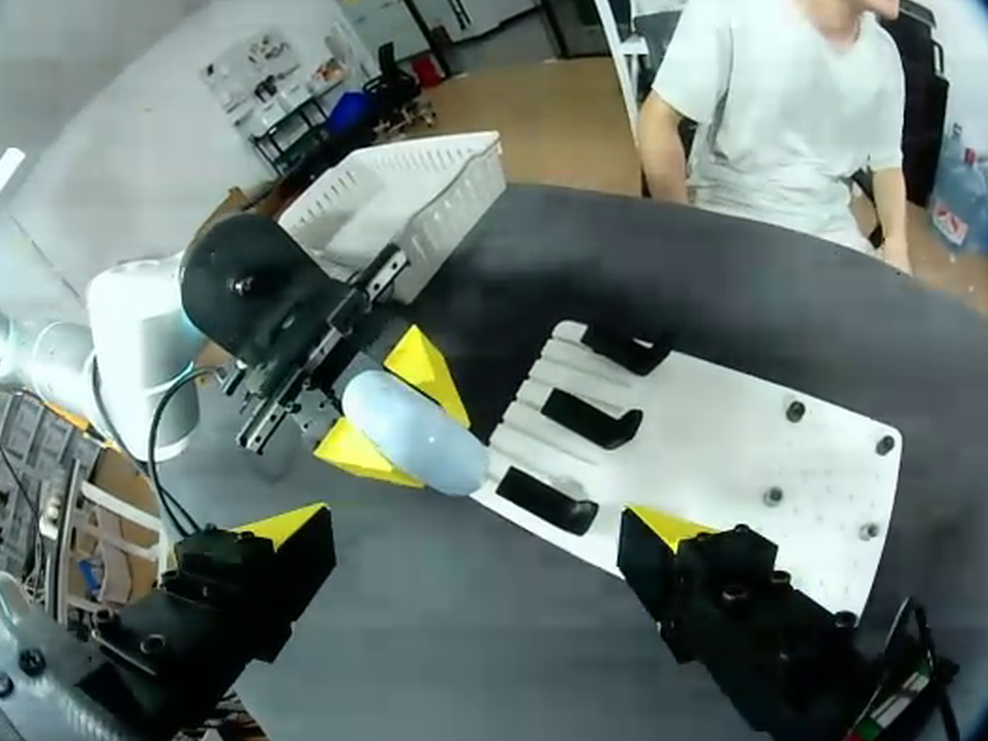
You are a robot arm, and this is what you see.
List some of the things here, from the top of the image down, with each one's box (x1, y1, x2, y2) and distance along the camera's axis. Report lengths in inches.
- black office chair: [363, 43, 436, 131], 107.4 in
- white plastic basket: [279, 133, 505, 303], 21.7 in

